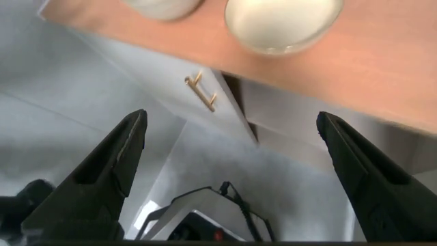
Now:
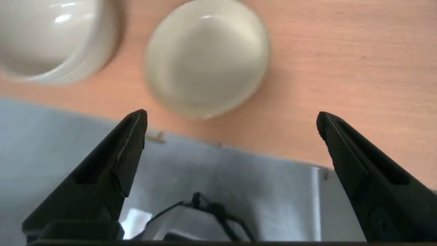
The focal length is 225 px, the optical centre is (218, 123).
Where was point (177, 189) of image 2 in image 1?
[206, 179]
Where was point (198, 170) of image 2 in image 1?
[231, 166]
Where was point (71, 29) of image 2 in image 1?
out of view
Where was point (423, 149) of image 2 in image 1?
out of view
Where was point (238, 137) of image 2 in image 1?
[296, 78]
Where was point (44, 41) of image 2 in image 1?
out of view
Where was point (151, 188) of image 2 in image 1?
[182, 173]
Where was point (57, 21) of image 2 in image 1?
out of view
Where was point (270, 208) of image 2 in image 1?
[295, 220]
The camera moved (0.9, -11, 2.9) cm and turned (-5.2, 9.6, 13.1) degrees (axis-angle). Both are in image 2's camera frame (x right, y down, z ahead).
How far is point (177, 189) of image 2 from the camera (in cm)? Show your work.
Same point in image 1: (206, 179)
Lens distortion: small
Without the rotation = (206, 179) rotated by (5.2, -9.6, -13.1) degrees = (179, 164)
Shift in y = 164 - 189 = -25 px
Pixels from centre = 164 - 123 = 41 px
Depth = (focal length · move down - pixels from centre · move ahead) / shift = (225 · (-11) - 41 · 2.9) / (-25) = (-2475 - 118.9) / (-25) = -2593.9 / (-25) = 103.8 cm
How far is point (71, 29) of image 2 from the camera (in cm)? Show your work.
Same point in image 1: out of view, so can't triangulate
Estimated depth ≈ 29.4 cm
